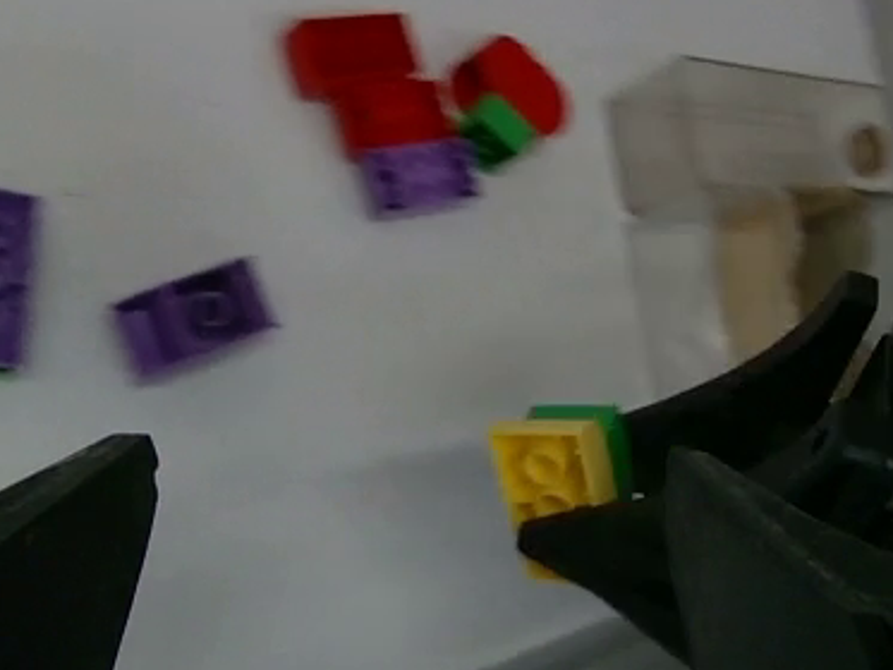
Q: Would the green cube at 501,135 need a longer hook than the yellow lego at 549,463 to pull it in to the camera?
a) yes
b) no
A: a
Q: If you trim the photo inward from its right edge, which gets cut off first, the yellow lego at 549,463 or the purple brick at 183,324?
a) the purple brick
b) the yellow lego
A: b
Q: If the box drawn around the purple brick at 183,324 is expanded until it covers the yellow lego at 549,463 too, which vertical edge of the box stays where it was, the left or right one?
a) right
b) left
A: b
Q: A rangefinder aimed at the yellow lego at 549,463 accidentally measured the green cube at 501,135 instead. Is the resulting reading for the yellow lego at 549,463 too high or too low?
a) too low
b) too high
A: b
